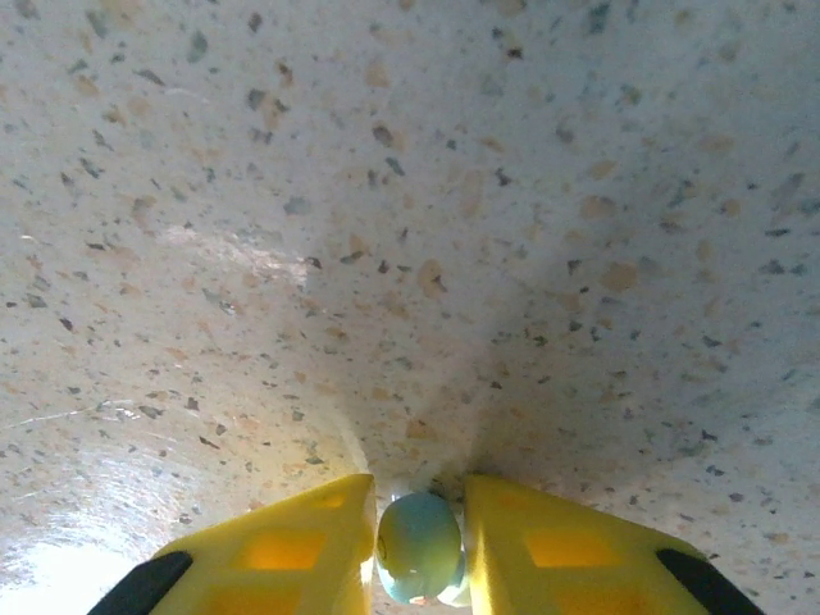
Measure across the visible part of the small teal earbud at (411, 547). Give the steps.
Real size ≈ 1.5 cm
Endpoints: (377, 551), (461, 542)
Size in the image = √((461 − 377)² + (551 − 542)²) = 84 px
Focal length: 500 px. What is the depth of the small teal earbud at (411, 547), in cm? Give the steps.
Depth = focal length × real size / size in the image = 500 × 1.5 / 84 = 8.9 cm
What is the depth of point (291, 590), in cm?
5.7
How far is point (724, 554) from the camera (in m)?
0.090
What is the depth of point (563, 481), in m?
0.086
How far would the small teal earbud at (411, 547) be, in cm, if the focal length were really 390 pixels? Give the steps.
Depth = focal length × real size / size in the image = 390 × 1.5 / 84 = 7.0 cm
